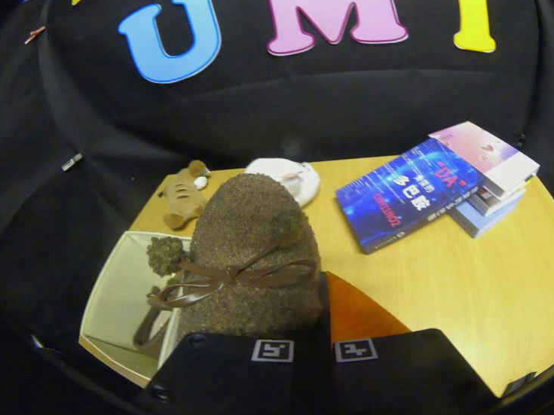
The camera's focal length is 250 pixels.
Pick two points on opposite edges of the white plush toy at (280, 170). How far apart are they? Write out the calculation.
Actual span ≈ 14.7 cm
Edge pixels: (259, 158), (316, 192)
Span in the image = √((316 − 259)² + (192 − 158)²) = 66 px
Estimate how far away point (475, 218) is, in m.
0.399
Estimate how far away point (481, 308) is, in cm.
27.6
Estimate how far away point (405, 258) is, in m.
0.404
